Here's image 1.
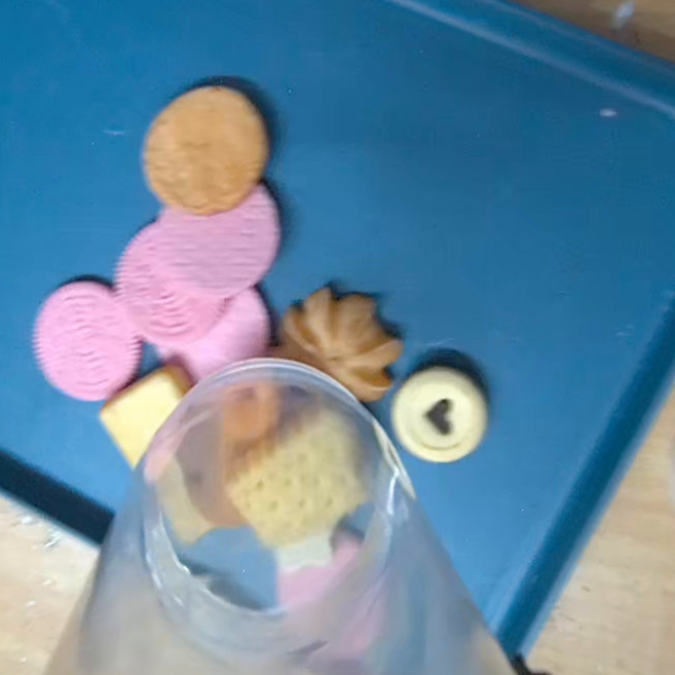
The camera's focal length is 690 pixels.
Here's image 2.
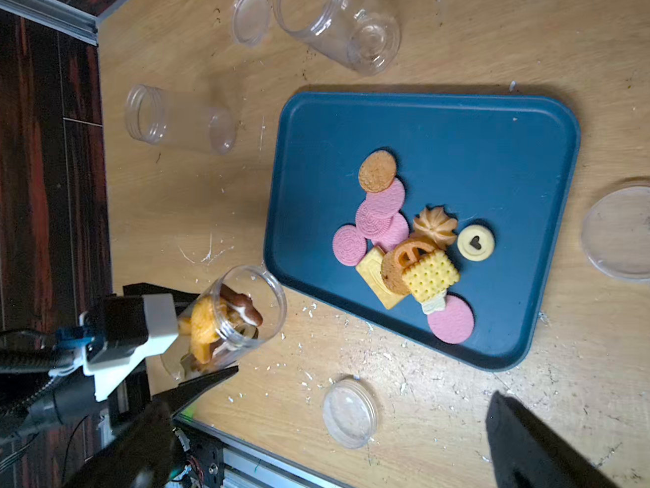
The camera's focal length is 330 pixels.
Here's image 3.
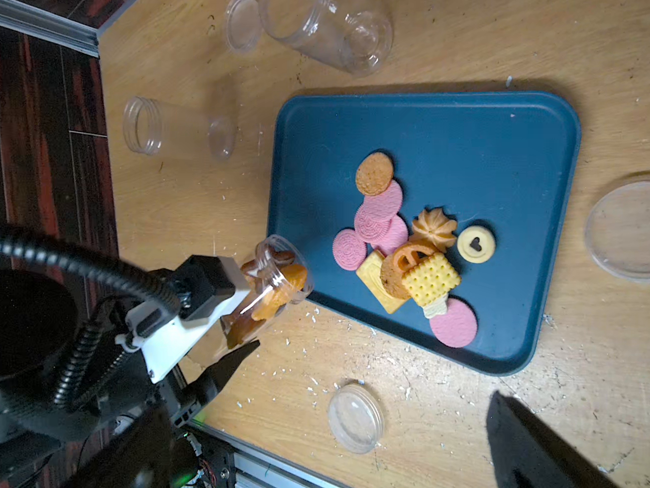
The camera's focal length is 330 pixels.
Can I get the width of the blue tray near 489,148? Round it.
~12in
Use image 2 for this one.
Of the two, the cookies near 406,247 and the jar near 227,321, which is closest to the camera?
The jar
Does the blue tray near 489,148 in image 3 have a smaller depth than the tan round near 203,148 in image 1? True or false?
False
